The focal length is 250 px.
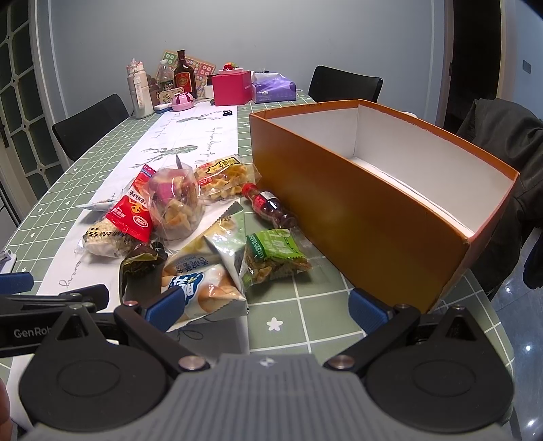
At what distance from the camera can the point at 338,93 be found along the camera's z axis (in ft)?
2.581

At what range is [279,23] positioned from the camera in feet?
2.865

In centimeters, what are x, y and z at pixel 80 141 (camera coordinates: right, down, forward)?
(-68.3, -32.3, 70.3)

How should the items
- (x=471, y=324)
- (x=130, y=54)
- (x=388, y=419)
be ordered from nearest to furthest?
1. (x=388, y=419)
2. (x=471, y=324)
3. (x=130, y=54)

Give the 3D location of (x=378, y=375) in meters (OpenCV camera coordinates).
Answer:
(0.026, 0.035, 0.049)

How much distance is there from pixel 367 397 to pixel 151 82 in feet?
4.136

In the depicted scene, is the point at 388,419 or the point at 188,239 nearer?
the point at 388,419

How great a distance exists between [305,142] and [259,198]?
10.6cm

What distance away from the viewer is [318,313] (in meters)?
0.216

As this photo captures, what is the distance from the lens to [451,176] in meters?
0.282

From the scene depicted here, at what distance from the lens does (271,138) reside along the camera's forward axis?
0.915 feet

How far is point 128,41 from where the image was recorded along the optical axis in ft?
2.698

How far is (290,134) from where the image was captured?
24.0 cm

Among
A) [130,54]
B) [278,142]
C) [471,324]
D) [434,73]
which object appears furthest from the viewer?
[434,73]

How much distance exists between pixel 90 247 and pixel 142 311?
9.77 inches

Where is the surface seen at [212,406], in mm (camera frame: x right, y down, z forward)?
(-11, 35, 41)

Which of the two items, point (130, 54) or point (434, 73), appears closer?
point (130, 54)

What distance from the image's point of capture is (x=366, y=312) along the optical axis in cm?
10.7

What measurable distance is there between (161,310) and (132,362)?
0.054 meters

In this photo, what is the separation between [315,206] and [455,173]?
8.61 inches

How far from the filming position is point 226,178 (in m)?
0.358

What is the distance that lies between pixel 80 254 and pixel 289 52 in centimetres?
115.8

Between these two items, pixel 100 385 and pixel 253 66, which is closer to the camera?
pixel 100 385
